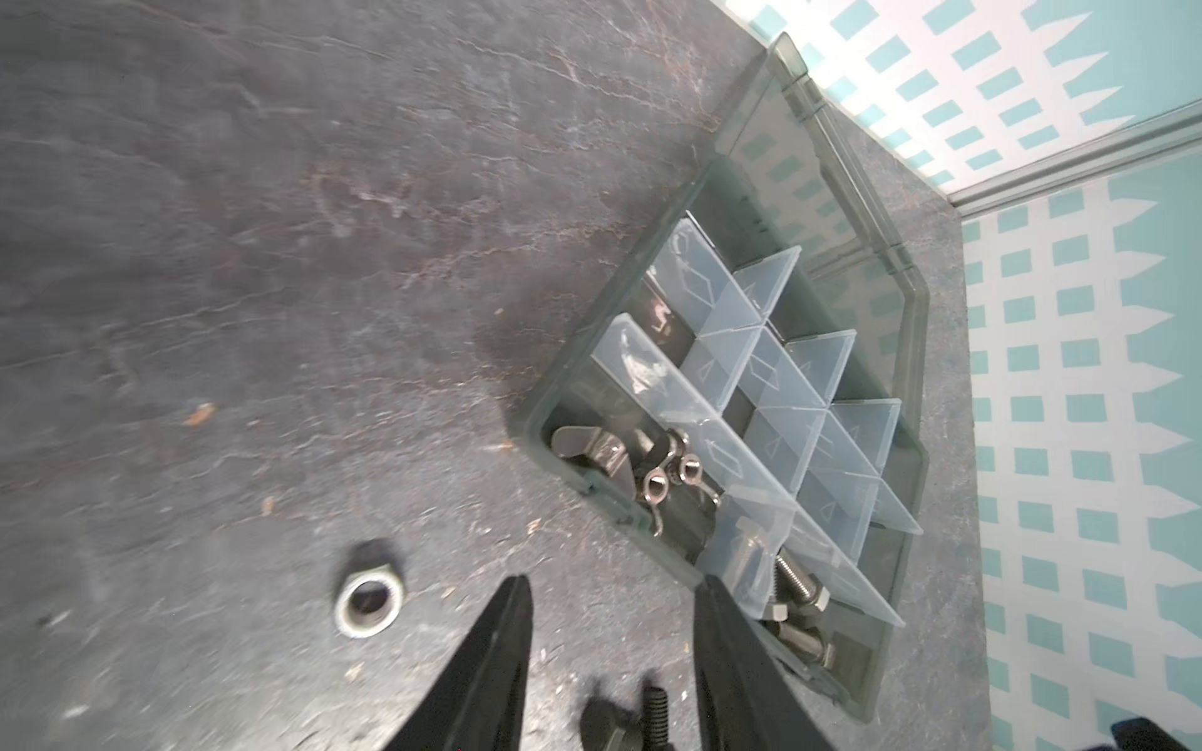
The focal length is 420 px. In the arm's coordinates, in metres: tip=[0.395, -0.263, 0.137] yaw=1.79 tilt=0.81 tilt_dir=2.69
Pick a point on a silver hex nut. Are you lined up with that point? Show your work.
Silver hex nut: pixel (368, 598)
Where the gripper would land if lowered straight down: (460, 512)
Error right in the image ≈ -0.037 m
Error up in the image ≈ -0.028 m
Image right, in the arm's axes = (cos(yaw), sin(yaw)) = (cos(1.79), sin(1.79)) = (-0.217, 0.976)
Image up, in the arm's axes = (-sin(yaw), cos(yaw)) = (-0.976, -0.217)
Move = error right × image right + error up × image up = -0.037 × (-0.217, 0.976) + (-0.028) × (-0.976, -0.217) = (0.035, -0.030) m
Target = tip + move = (0.395, -0.263) + (0.035, -0.030) = (0.430, -0.293) m
Distance to move = √(0.035² + (-0.030)²) = 0.046 m
Lined up (within 0.02 m)? 0.046 ≥ 0.02, so no
